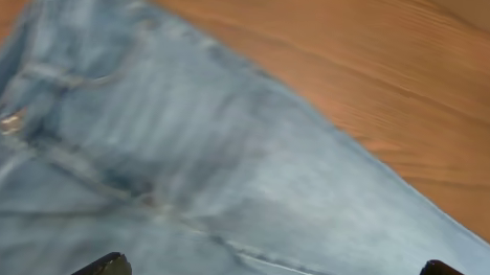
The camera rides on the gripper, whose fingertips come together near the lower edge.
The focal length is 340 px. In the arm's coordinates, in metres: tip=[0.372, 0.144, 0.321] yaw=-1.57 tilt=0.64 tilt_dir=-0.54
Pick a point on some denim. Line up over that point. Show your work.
Denim: pixel (212, 172)
Spot straight below the gripper: (173, 199)
Error right in the image ≈ 0.045 m
Error up in the image ≈ 0.034 m
Image right, in the arm's axes = (cos(yaw), sin(yaw)) = (cos(-1.57), sin(-1.57)) = (0.001, -1.000)
Image up, in the arm's axes = (-sin(yaw), cos(yaw)) = (1.000, 0.001)
Move = error right · image right + error up · image up = 0.045 · (0.001, -1.000) + 0.034 · (1.000, 0.001) = (0.034, -0.045) m
Target = tip + move = (0.372, 0.144) + (0.034, -0.045) = (0.406, 0.099) m
Length of the move = √(0.034² + (-0.045)²) = 0.056 m
Already lined up (within 0.02 m)? 0.056 ≥ 0.02, so no
